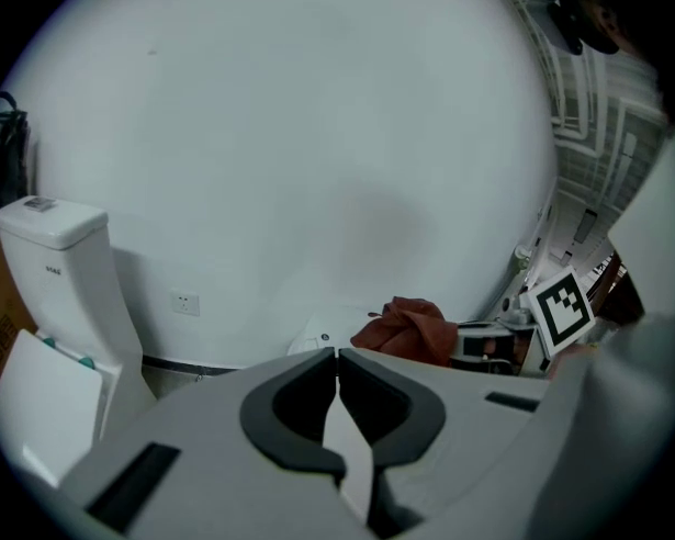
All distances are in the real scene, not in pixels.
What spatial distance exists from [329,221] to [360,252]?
14.4 cm

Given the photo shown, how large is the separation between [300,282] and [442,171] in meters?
0.582

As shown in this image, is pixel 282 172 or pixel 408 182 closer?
pixel 282 172

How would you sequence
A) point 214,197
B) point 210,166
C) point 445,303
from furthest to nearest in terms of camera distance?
point 445,303 > point 214,197 > point 210,166

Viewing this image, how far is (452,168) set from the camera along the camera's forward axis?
0.447m

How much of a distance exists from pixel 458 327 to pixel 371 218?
1.196ft

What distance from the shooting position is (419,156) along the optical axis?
392 mm

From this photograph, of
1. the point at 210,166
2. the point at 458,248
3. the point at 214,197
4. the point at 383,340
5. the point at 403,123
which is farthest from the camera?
the point at 458,248

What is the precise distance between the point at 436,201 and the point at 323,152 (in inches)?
16.20

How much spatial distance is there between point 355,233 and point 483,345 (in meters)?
0.390

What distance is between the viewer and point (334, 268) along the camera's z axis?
1.623 feet

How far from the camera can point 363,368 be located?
0.245 ft

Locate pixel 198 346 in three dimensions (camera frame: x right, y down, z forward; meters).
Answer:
(-0.501, 0.275, 0.459)

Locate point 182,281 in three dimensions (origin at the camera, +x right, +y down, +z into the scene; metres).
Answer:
(-0.411, 0.030, 0.345)

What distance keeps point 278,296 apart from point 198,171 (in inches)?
14.96

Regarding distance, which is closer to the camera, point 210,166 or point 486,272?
point 210,166

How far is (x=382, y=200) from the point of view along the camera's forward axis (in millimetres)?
431

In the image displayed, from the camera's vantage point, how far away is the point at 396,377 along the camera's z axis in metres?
0.064

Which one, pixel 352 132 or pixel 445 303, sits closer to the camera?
pixel 352 132

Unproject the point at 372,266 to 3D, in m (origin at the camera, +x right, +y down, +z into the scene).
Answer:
(0.117, -0.013, 0.544)

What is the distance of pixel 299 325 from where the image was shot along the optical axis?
0.564 m

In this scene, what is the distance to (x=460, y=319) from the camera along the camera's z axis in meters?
1.245

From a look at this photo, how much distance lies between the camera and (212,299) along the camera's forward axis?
15.86 inches
